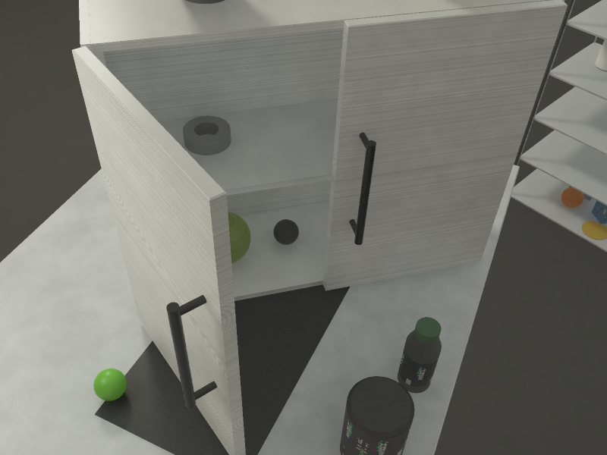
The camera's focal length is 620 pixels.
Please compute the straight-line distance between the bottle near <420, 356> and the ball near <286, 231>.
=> 29.9 cm
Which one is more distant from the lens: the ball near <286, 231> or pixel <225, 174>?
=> the ball near <286, 231>
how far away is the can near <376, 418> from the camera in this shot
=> 66.3 cm
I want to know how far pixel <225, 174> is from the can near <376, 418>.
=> 34.2 cm
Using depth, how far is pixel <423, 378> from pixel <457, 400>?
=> 99.0 cm
